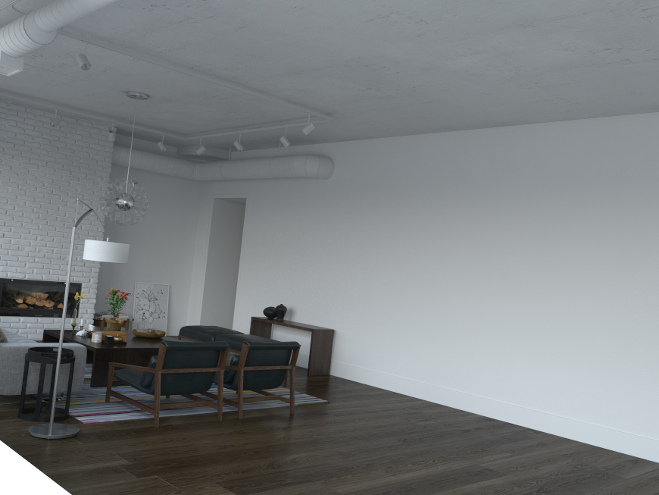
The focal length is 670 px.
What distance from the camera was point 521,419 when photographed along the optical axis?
277 inches

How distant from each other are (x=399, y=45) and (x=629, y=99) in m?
2.31

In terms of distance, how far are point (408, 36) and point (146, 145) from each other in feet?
23.2

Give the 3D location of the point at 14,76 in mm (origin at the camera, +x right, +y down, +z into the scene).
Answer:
(-3564, -1939, 7593)

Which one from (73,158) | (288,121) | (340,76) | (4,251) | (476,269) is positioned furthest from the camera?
(73,158)

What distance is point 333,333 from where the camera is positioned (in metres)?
9.11

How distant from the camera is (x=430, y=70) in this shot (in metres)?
5.81

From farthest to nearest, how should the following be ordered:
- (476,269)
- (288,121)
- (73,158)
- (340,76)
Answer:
1. (73,158)
2. (288,121)
3. (476,269)
4. (340,76)

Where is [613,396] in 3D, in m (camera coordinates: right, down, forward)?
(2.70, 1.41, 6.41)

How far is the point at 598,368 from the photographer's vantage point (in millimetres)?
6537

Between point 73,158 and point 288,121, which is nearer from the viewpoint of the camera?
point 288,121

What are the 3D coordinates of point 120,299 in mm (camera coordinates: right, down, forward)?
(-2418, 595, 7751)

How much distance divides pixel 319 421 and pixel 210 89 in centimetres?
367

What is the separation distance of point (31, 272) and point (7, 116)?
84.5 inches

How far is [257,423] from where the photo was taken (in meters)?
5.95

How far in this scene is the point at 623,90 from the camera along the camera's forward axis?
19.1ft

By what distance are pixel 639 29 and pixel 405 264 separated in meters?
4.39

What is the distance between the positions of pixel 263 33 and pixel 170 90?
252 centimetres

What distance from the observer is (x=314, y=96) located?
7.12 metres

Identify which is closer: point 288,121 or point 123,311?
point 288,121

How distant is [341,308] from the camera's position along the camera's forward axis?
9.12m

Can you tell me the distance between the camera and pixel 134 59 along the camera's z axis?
6426 mm

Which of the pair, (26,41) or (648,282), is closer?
(26,41)
